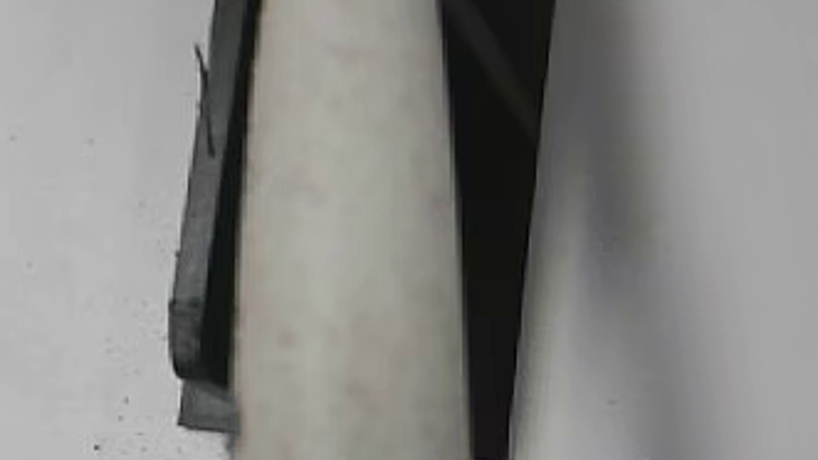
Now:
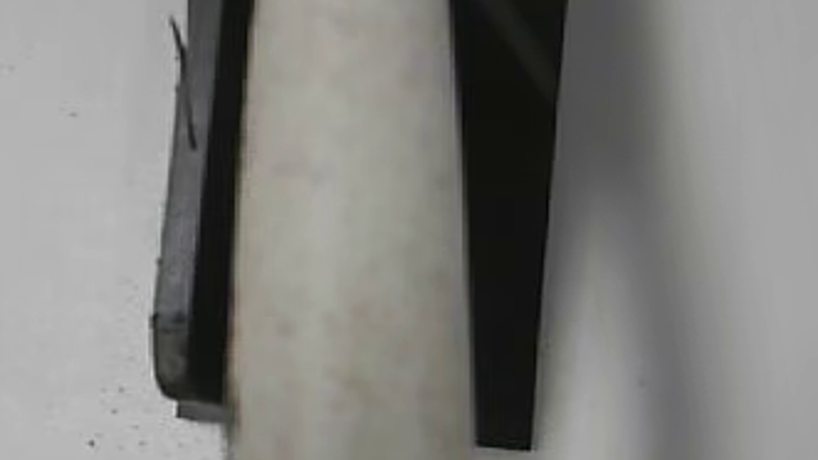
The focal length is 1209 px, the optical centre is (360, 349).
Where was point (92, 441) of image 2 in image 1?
[98, 445]
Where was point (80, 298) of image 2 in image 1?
[91, 310]
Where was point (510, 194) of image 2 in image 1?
[497, 221]
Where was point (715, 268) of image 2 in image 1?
[686, 294]
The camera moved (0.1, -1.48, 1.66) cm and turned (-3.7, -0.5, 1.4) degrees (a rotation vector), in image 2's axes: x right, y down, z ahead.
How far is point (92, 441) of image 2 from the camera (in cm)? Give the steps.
Match in image 1: (98, 445)
Lens distortion: small
With the camera's turn undone = (98, 445) rotated by (3.7, 0.5, -1.4) degrees = (111, 373)
Disparity in y = 373 - 441 = -68 px
Pixels from centre = 373 - 349 = 24 px
Depth = (focal length * move down - pixels from centre * move ahead) / disparity = (1209 * (-1.48) - 24 * 1.66) / (-68) = (-1789.32 - 39.84) / (-68) = -1829.16 / (-68) = 26.9 cm
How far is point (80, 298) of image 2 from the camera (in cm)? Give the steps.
Match in image 1: (91, 310)
Lens distortion: small
With the camera's turn undone = (91, 310) rotated by (3.7, 0.5, -1.4) degrees = (99, 238)
Disparity in y = 238 - 298 = -60 px
Pixels from centre = 238 - 349 = -111 px
Depth = (focal length * move down - pixels from centre * move ahead) / disparity = (1209 * (-1.48) - (-111) * 1.66) / (-60) = (-1789.32 - (-184.26)) / (-60) = -1605.06 / (-60) = 26.8 cm
